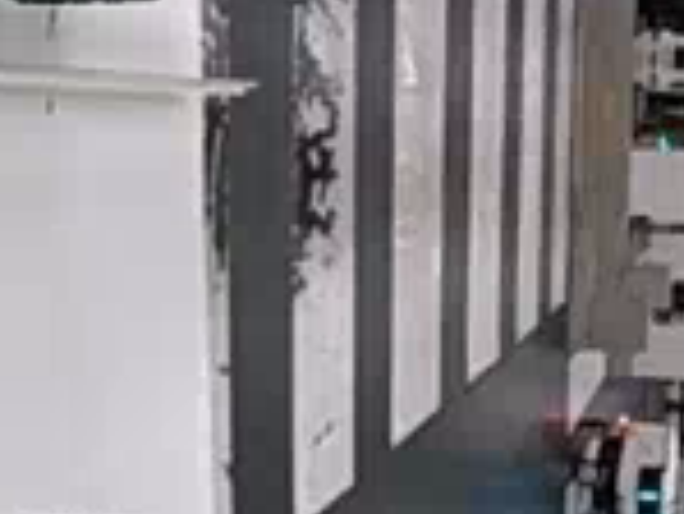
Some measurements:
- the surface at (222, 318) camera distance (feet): 7.3
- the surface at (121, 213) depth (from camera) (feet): 1.9
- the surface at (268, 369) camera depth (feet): 8.0
